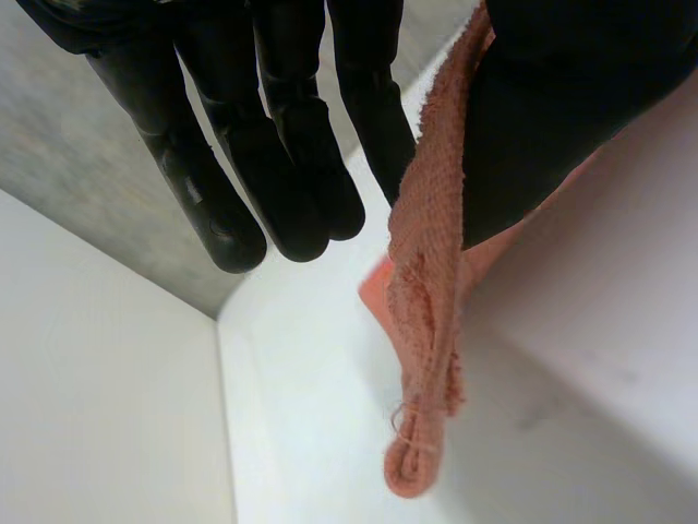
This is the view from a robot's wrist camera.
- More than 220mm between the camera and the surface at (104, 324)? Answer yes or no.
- Yes.
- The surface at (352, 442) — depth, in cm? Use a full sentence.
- Seen from the camera, the surface at (352, 442) lies at a depth of 34.1cm.
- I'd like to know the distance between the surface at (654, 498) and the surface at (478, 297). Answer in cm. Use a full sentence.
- A straight line from the surface at (654, 498) to the surface at (478, 297) would be 15.6cm long.
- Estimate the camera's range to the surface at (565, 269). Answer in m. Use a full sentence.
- The surface at (565, 269) is at a depth of 0.280m.
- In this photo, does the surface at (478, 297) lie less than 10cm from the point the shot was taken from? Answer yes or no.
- No.
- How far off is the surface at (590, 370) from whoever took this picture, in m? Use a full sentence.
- Relative to the camera, the surface at (590, 370) sits at a depth of 0.235m.
